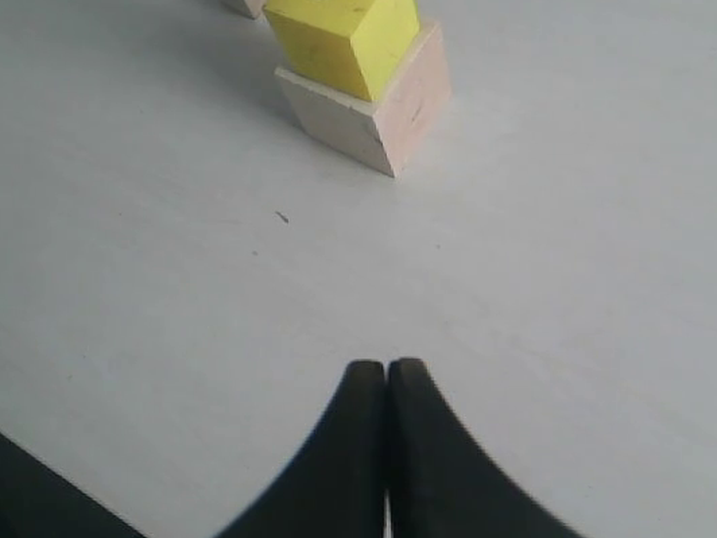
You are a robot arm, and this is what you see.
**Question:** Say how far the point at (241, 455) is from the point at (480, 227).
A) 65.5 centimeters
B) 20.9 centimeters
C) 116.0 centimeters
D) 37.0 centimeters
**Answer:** B

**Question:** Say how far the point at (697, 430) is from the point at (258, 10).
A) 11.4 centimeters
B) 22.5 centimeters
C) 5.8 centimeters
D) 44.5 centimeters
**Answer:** D

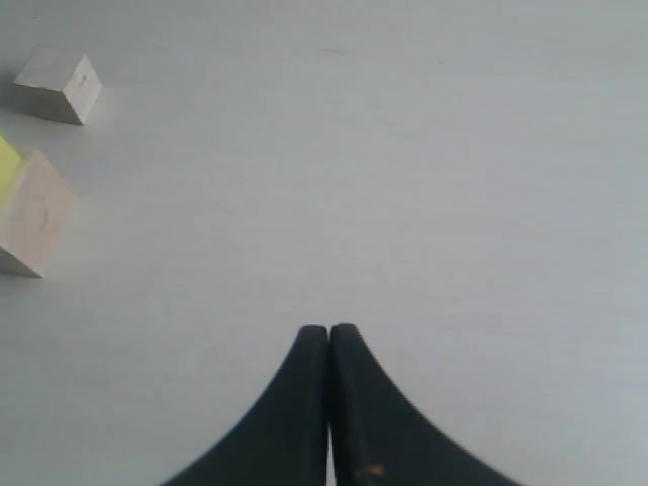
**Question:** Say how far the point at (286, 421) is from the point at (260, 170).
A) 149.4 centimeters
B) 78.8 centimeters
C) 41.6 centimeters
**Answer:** C

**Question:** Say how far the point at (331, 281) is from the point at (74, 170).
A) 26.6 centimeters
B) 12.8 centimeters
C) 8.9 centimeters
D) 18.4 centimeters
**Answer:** A

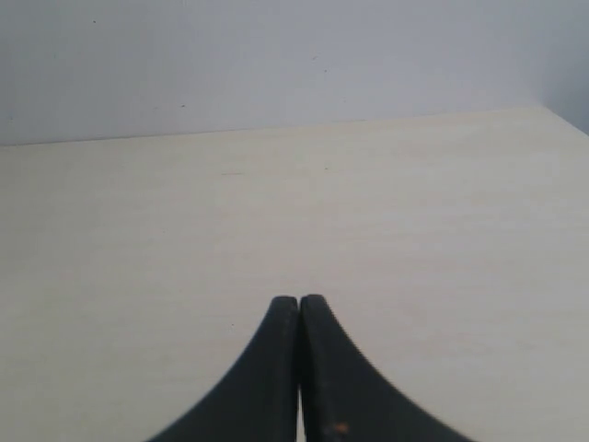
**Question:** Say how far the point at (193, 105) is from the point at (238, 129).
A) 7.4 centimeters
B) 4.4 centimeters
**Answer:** A

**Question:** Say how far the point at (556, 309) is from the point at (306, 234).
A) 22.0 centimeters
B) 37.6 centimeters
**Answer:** A

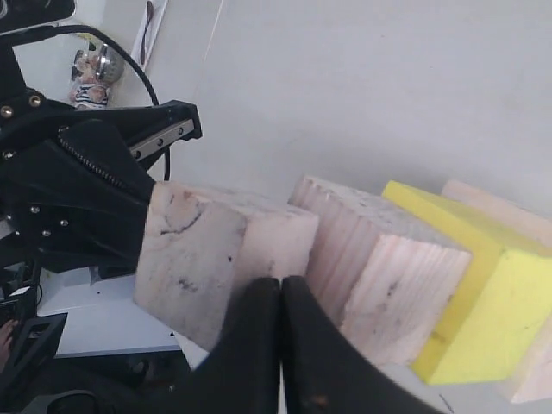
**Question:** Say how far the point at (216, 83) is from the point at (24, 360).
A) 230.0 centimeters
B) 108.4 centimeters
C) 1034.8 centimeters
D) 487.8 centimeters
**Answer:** B

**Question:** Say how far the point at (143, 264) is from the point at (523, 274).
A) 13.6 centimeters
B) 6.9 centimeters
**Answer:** A

